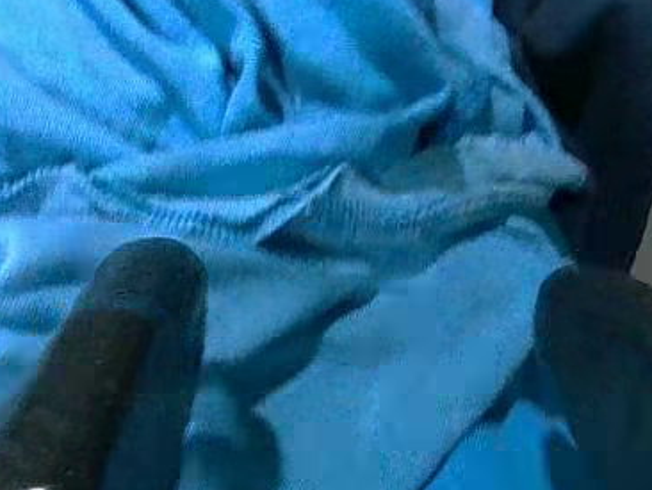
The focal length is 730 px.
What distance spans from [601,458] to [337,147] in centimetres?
7.6

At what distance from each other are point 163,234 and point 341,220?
1.35 inches

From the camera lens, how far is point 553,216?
184 millimetres

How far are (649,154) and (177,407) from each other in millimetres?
205

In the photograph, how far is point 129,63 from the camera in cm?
15.5

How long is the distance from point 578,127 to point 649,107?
2.4 centimetres

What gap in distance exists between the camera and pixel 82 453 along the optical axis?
6.1 centimetres

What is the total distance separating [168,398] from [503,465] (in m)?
0.072

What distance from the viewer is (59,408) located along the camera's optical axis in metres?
0.065

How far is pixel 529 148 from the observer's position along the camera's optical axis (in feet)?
0.599

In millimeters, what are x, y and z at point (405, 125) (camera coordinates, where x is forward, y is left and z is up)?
(145, -16, 24)

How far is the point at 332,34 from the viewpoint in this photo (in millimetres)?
142

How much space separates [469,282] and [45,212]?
0.284 ft

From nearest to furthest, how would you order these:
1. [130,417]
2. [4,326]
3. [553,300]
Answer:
[130,417] < [553,300] < [4,326]

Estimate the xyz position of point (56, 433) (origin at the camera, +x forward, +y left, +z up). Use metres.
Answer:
(0.062, 0.024, -0.016)

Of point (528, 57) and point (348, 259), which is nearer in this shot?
point (348, 259)

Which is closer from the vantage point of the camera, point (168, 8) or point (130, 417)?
point (130, 417)

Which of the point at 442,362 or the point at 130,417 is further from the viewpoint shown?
the point at 442,362

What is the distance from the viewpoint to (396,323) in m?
0.144

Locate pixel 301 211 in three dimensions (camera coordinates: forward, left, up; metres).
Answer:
(0.136, 0.005, 0.006)

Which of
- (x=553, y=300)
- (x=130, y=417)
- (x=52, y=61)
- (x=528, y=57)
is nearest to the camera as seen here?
(x=130, y=417)

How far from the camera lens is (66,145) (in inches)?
5.65

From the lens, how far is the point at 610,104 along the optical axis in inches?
9.74
